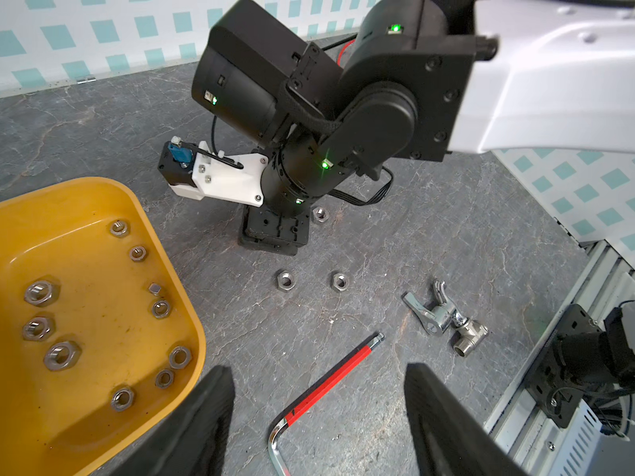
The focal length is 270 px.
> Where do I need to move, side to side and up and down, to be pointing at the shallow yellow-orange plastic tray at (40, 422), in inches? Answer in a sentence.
The move is 10.0 in to the left and 6.7 in down.
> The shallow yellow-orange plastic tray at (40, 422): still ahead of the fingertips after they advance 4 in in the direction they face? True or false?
False.
